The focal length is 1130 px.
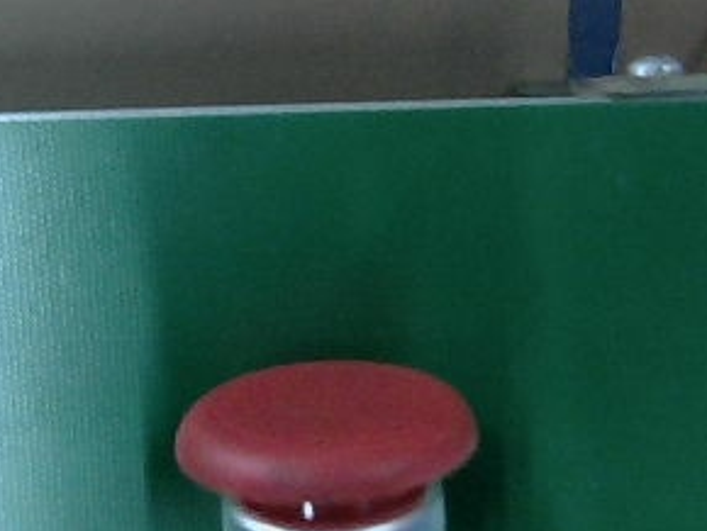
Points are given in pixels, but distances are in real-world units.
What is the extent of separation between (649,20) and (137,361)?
5.00 inches

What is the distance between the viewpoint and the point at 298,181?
0.544ft

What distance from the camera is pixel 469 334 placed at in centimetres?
17.1

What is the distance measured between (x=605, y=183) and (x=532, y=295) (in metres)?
0.019

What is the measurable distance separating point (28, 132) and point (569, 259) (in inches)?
3.22

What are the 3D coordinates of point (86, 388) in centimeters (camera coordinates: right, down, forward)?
(-4.1, 1.9, 17.3)

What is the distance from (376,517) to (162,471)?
0.134ft

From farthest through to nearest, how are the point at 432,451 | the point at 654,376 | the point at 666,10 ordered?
1. the point at 666,10
2. the point at 654,376
3. the point at 432,451

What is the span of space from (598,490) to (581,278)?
3.3 cm

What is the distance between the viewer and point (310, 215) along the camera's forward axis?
0.549ft

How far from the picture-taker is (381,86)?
0.233m

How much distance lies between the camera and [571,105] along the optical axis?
163 millimetres

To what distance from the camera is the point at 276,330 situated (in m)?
0.171

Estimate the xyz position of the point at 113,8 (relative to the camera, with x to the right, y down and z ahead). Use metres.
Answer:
(-0.050, -0.053, 0.230)

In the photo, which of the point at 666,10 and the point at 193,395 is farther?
the point at 666,10

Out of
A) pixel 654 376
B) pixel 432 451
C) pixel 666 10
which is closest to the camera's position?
pixel 432 451

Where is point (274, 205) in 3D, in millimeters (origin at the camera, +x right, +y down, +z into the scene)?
(-12, -9, 167)

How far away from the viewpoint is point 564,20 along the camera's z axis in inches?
9.11

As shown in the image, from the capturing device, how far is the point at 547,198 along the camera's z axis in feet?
0.547

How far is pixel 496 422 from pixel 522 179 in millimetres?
37

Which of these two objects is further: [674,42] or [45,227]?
[674,42]

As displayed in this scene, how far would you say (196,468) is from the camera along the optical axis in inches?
6.20

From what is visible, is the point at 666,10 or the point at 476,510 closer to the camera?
the point at 476,510
